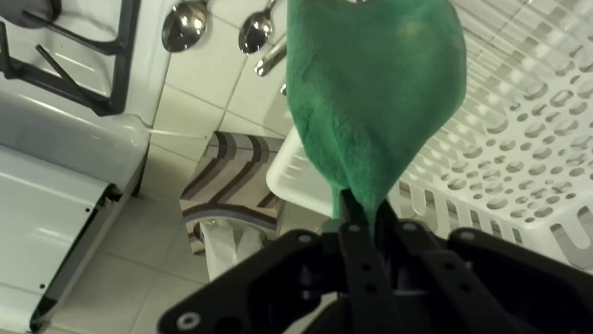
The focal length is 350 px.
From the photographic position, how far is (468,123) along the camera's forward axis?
0.419 meters

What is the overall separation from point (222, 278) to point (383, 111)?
4.02 inches

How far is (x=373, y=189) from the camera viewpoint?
6.23 inches

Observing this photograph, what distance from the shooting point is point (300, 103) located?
16.1cm

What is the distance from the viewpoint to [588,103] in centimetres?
38.8

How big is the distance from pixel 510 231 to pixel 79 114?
63.8 cm

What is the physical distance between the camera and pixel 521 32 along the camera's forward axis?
0.353 meters

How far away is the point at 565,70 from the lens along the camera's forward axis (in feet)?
1.211

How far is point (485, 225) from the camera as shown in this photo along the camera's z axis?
49.4 cm

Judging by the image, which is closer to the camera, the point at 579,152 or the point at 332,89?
the point at 332,89

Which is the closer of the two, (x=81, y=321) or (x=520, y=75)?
(x=520, y=75)

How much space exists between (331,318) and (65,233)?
1.415 feet

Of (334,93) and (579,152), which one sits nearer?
(334,93)

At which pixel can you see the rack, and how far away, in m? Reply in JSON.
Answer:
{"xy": [299, 182], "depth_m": 0.380}

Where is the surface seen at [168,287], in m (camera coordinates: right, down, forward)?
(-0.190, 0.179, 0.523)

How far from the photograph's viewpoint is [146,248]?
547mm

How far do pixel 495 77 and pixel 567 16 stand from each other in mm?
78

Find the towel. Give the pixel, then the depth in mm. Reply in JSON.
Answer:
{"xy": [375, 91], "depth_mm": 161}

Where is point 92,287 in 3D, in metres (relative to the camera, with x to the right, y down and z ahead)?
(-0.281, 0.165, 0.486)
